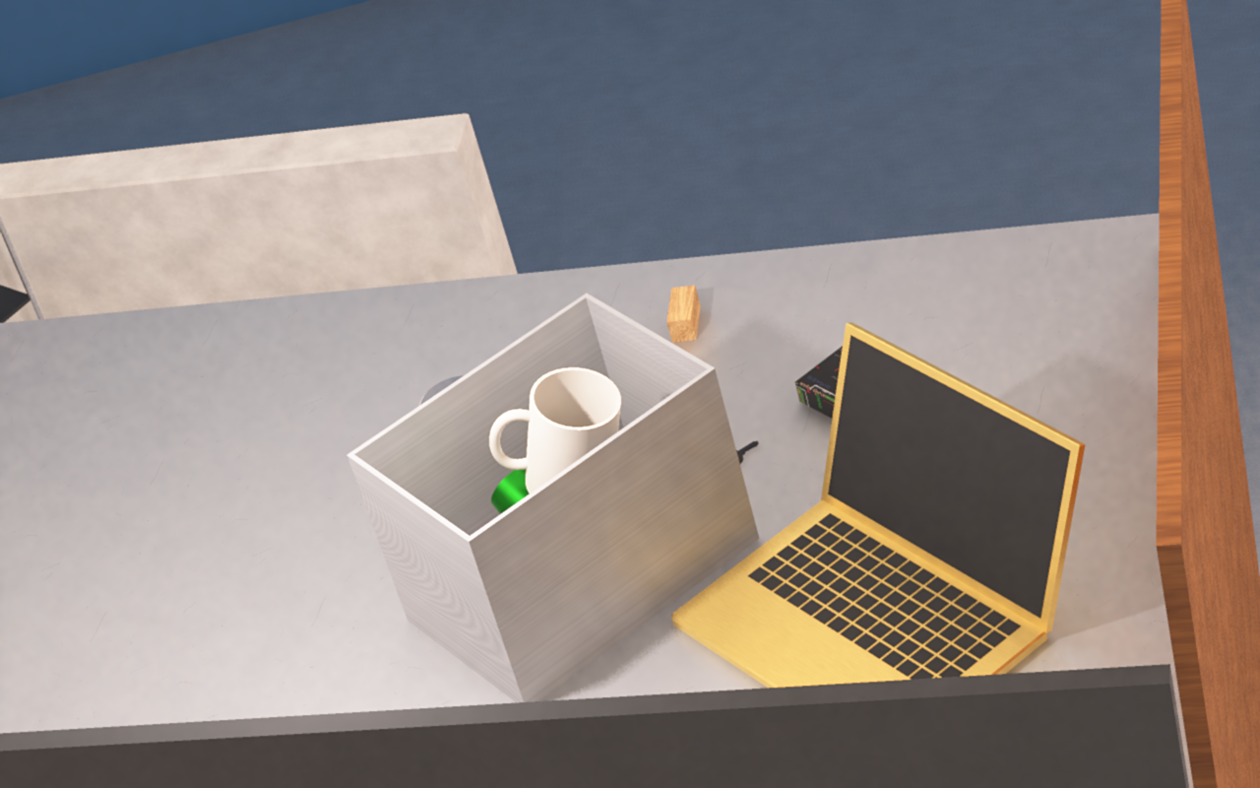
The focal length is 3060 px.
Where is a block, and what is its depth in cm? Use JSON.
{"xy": [683, 313], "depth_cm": 329.3}
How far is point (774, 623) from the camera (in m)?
2.914
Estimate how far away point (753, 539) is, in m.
3.026
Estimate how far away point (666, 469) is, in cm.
290.9
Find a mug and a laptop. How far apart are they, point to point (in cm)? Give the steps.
Mug: at (561, 423), depth ~ 295.0 cm
Laptop: at (905, 538), depth ~ 295.1 cm
Offset across the image ~ 34.9 cm
Depth offset = 295.1 - 295.0 = 0.1 cm
Total distance = sqrt(offset across the image**2 + depth offset**2) = sqrt(34.9**2 + 0.1**2) = 34.9 cm
